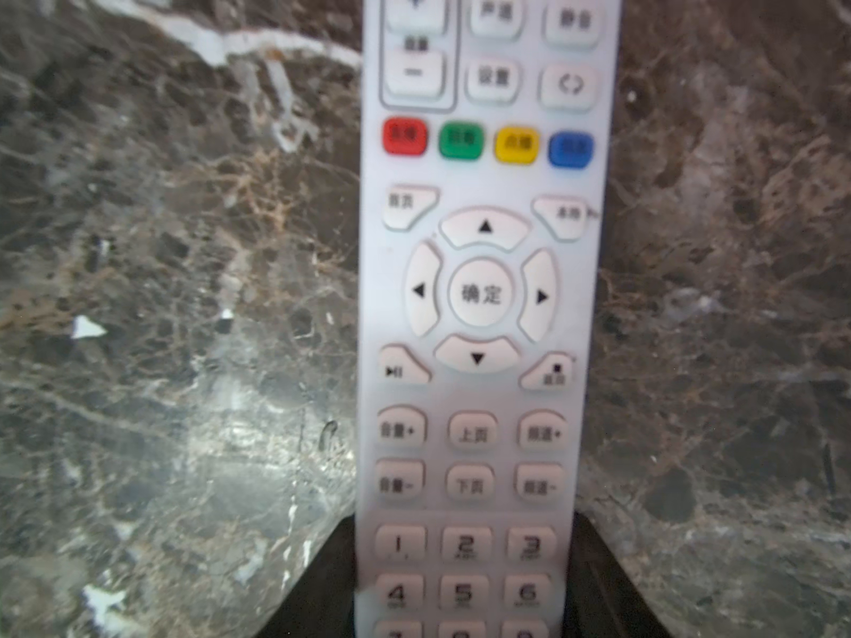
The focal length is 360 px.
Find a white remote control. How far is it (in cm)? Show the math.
Pixel: (487, 78)
Endpoints: (359, 316), (591, 320)
Span in pixels = √((591 - 359)² + (320 - 316)²) = 232 px
Actual span ≈ 4.6 cm
Depth = focal length · actual span / span in pixels = 360 · 4.6 / 232 = 7.1 cm
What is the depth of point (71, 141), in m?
0.09
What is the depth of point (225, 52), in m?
0.09
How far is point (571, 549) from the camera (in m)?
0.08
